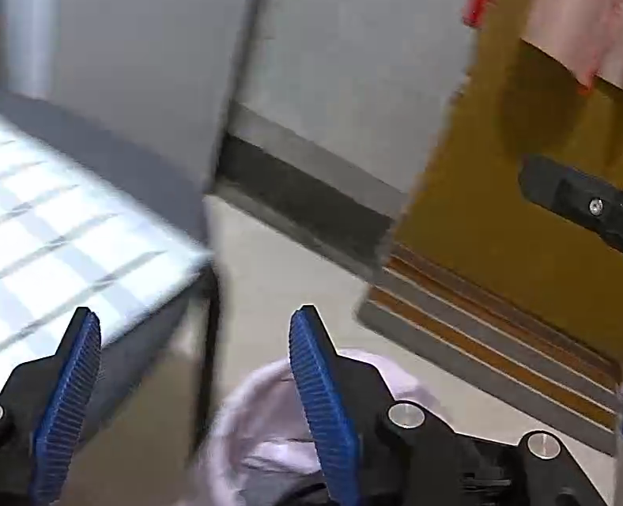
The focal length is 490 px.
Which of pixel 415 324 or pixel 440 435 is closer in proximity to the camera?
pixel 440 435

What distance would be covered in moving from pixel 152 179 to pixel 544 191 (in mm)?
237

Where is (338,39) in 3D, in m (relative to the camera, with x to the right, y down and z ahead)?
(0.068, -0.415, 0.899)

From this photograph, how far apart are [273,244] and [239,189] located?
17.5cm

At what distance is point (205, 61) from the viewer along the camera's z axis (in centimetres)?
79.4

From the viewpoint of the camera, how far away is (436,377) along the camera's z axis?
0.920 metres

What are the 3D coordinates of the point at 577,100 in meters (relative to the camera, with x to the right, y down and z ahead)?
(0.490, -0.245, 0.747)

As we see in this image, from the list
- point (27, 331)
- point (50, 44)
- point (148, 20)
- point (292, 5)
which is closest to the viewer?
point (27, 331)

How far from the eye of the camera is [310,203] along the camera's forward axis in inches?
43.54

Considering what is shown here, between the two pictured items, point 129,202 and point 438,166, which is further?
point 438,166

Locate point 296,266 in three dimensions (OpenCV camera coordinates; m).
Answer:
(-0.032, 0.029, 1.040)

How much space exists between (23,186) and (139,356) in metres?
0.137

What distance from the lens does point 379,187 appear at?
103.2 cm

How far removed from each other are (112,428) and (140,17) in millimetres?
587

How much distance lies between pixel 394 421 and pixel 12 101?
0.397 meters

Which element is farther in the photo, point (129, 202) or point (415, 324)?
point (415, 324)

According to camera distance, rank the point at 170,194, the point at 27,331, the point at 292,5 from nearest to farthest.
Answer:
1. the point at 27,331
2. the point at 170,194
3. the point at 292,5

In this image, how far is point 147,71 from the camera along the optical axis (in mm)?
653

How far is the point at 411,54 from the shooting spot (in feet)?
2.843

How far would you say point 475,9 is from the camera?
0.775 meters

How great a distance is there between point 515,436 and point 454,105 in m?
0.637

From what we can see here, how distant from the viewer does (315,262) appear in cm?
107.0

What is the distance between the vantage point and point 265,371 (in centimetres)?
45.4
